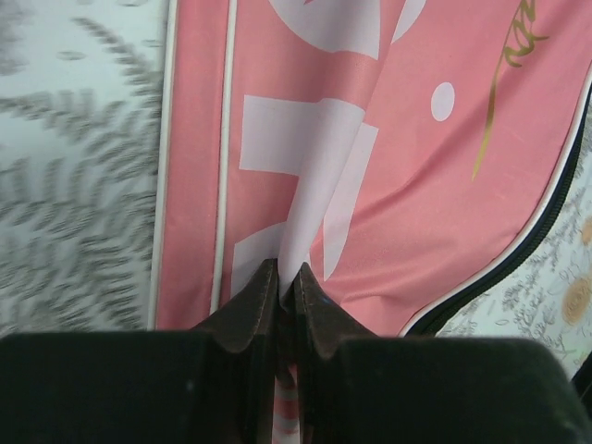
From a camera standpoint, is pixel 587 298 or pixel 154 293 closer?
pixel 154 293

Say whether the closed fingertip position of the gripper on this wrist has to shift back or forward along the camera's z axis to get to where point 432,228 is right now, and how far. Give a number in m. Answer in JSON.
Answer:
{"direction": "forward", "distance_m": 0.042}

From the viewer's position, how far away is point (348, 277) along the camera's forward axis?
0.175m

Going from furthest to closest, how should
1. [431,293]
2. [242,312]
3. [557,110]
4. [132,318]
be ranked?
[557,110], [431,293], [132,318], [242,312]

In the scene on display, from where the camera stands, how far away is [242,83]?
5.24 inches

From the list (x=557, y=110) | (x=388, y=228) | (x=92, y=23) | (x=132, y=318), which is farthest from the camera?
(x=557, y=110)

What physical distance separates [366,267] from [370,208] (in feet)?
0.097

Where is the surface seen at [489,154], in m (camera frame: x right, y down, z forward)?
(0.116, -0.041, 0.208)

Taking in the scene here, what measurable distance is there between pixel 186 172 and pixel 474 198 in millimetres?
162

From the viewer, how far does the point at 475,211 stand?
0.682 feet

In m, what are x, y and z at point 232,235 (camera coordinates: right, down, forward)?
(-0.022, 0.004, 0.142)

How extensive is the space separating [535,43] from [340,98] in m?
0.146

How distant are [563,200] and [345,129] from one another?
7.49 inches

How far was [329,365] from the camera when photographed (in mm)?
43

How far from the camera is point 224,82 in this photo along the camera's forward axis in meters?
0.129

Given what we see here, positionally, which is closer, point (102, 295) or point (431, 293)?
point (102, 295)

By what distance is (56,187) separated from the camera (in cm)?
11.7

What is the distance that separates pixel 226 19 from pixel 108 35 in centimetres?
3.9

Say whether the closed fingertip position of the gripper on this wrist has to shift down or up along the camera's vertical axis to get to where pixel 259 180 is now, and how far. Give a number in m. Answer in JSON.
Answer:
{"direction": "up", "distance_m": 0.036}

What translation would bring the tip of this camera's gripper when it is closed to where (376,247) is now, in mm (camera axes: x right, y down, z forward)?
(45, -7, 29)

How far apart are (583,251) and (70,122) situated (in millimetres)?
339

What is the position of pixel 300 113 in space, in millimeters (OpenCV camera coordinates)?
(5, -45, 146)

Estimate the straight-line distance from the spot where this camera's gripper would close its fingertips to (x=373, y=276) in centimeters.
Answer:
5.4

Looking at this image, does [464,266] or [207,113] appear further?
[464,266]

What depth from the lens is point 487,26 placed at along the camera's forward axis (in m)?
0.184

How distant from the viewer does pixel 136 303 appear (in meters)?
0.135

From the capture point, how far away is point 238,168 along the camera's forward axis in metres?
0.140
